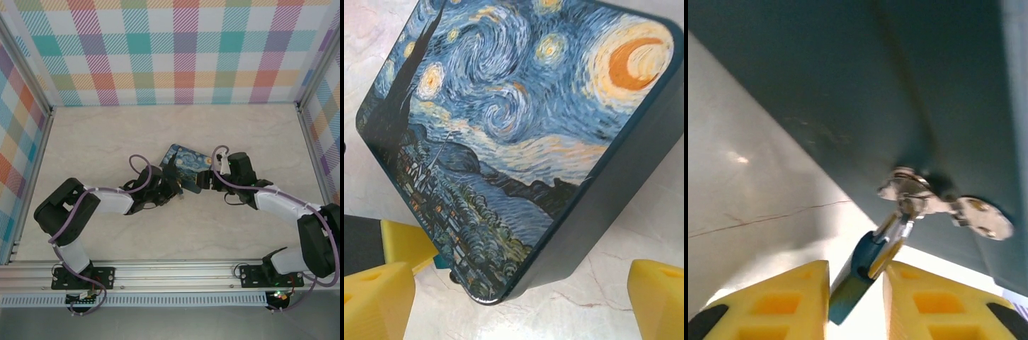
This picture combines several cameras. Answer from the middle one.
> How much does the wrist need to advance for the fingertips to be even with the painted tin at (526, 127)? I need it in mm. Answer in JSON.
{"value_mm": 45}
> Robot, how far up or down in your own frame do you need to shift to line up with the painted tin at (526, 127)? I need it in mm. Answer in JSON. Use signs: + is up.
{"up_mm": 37}
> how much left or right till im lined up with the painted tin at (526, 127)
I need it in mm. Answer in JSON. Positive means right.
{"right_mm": 3}
